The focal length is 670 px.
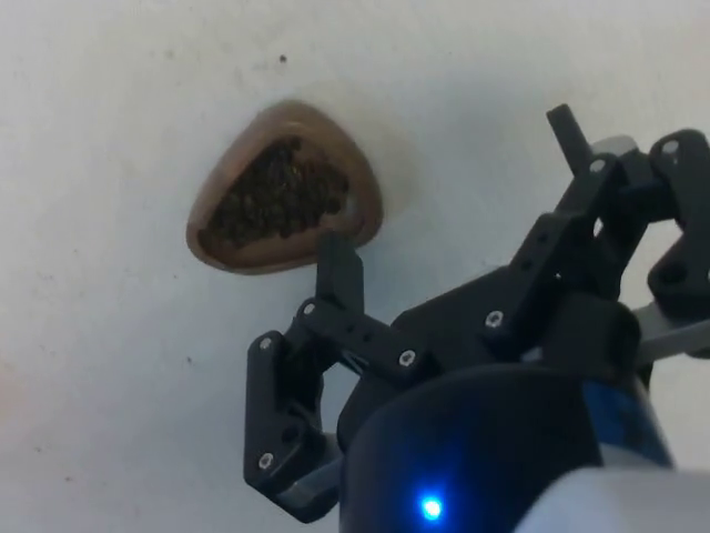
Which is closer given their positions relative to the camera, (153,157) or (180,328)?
(153,157)

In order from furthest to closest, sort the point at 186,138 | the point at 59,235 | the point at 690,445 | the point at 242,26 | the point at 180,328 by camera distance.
1. the point at 690,445
2. the point at 180,328
3. the point at 59,235
4. the point at 186,138
5. the point at 242,26

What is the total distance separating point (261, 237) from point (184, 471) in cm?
20.2

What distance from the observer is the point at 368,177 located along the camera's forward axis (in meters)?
0.310

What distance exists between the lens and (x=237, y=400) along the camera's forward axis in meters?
0.410

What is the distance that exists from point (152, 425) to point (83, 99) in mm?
210

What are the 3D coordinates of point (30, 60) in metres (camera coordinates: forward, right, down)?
(0.286, -0.137, -0.092)

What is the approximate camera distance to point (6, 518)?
0.471 meters

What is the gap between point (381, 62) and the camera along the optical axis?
0.292 m

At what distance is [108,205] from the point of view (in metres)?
0.328

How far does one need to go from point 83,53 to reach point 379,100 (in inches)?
4.98

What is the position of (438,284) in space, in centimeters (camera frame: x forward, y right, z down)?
(36.3, 4.4, 0.3)

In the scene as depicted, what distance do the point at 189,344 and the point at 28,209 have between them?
0.360 ft

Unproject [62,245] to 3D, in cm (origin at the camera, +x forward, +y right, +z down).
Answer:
(34.1, -14.7, -1.6)

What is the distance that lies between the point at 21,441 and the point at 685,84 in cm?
42.0

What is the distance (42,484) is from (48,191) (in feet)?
0.746

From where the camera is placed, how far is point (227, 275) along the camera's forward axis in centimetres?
35.6

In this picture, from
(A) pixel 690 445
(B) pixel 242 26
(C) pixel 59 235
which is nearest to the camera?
(B) pixel 242 26

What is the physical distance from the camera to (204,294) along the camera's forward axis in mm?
362

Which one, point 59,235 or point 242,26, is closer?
point 242,26

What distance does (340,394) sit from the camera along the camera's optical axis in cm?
41.0

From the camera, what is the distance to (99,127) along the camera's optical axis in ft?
1.000

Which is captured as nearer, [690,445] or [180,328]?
[180,328]
